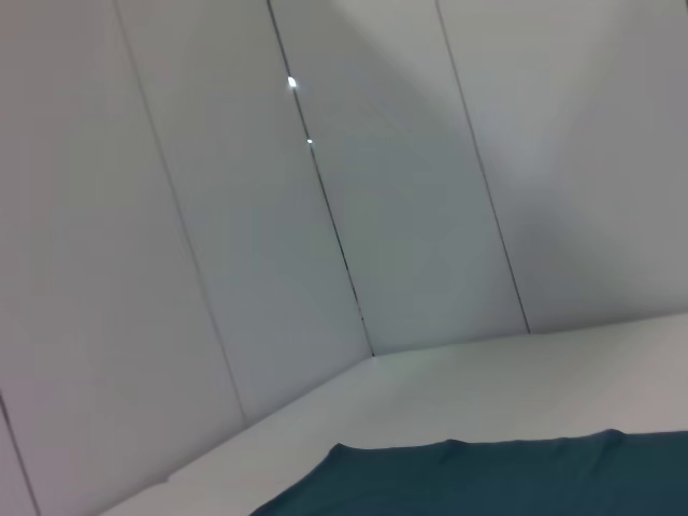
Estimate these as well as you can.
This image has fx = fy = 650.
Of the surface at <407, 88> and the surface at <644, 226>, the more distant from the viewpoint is the surface at <407, 88>.
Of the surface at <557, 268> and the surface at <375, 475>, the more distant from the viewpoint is the surface at <557, 268>.
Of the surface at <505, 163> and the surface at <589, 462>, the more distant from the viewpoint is the surface at <505, 163>.
